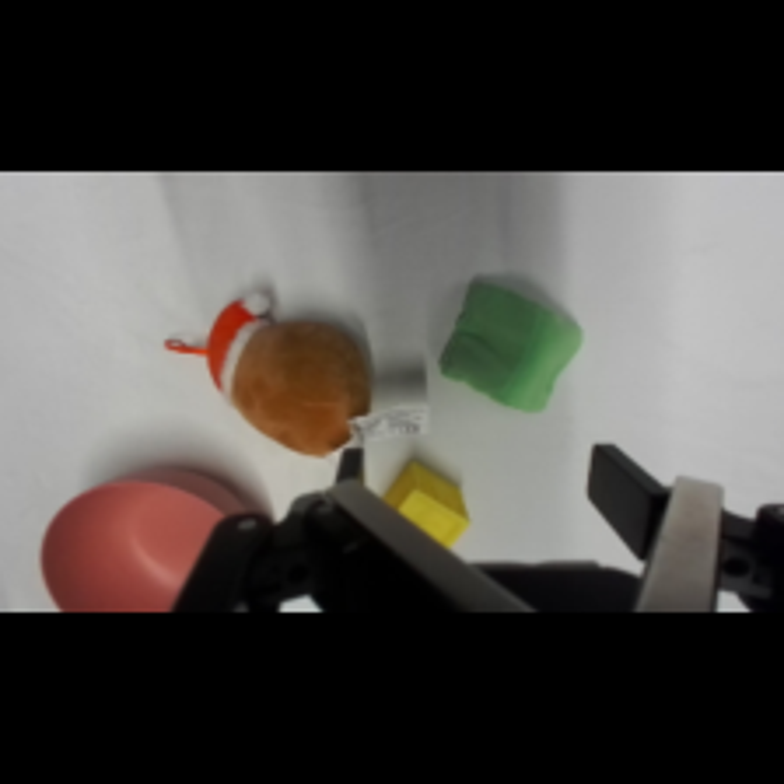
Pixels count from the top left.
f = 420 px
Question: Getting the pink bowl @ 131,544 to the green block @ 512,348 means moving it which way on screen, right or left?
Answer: Right.

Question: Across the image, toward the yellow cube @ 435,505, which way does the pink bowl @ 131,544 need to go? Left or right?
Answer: Right.

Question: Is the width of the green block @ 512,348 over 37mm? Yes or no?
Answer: Yes.

